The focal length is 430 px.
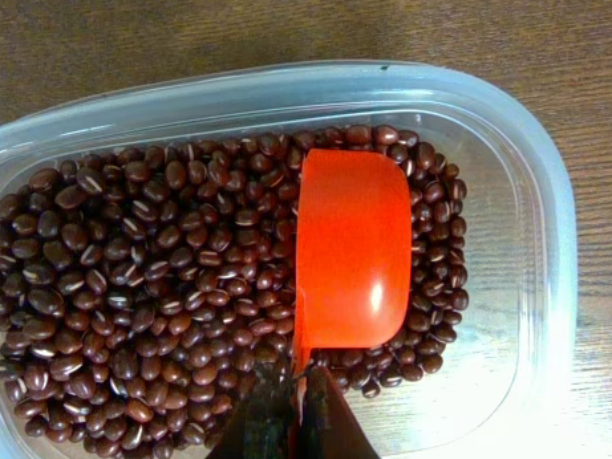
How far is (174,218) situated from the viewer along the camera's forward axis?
119 millimetres

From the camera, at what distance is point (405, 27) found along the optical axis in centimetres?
16.0

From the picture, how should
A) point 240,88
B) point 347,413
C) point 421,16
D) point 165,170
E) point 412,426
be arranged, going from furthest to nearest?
point 412,426 → point 421,16 → point 165,170 → point 240,88 → point 347,413

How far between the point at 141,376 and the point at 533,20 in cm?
18.1

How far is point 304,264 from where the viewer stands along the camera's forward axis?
0.110 metres

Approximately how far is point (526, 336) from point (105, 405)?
16.6 centimetres

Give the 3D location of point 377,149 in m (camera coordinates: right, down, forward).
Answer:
(0.021, -0.024, 0.128)

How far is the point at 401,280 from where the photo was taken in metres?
0.113

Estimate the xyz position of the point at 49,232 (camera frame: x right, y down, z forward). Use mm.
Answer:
(-66, 1, 110)

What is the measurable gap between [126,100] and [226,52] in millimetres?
76

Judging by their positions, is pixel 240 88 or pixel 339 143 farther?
pixel 339 143

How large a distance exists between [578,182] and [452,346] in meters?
0.085

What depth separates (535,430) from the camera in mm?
198

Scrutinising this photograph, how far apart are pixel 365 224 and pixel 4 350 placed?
102 millimetres

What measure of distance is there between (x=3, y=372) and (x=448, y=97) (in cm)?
13.3

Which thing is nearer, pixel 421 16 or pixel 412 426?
pixel 421 16

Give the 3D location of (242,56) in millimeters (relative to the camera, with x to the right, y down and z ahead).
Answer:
(-24, -66, 163)

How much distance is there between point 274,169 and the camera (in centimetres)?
12.4

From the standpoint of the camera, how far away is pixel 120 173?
11.6cm

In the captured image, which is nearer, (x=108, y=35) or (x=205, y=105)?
(x=205, y=105)

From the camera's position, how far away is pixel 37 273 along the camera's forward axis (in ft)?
0.361

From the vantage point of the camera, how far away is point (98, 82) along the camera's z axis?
16.5 cm

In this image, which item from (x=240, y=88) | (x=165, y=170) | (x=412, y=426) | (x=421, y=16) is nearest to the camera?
(x=240, y=88)
